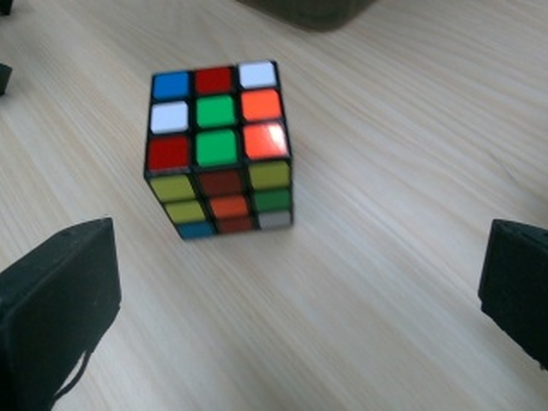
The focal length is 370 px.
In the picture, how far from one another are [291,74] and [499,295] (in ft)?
0.637

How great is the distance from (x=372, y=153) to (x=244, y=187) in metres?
0.090

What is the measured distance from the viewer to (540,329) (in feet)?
0.237

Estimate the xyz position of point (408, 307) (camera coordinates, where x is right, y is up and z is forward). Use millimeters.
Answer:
(59, -45, 164)

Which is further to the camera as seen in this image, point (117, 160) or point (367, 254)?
point (117, 160)

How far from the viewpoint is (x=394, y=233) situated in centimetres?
18.2

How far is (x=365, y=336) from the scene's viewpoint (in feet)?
0.520

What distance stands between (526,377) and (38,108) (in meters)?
0.296

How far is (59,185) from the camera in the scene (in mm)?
203

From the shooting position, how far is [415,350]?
0.155 meters

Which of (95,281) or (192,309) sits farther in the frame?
(192,309)

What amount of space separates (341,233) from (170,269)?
0.276 feet

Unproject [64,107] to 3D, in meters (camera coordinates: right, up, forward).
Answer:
(-0.134, 0.063, 0.234)

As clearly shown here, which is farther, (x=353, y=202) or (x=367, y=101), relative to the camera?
(x=367, y=101)

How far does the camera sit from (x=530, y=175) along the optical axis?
0.196 m

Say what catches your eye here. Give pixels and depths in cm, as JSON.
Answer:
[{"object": "cube", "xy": [218, 144], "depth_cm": 14.0}]

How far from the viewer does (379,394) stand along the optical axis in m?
0.147

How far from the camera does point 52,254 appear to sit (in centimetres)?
6.5
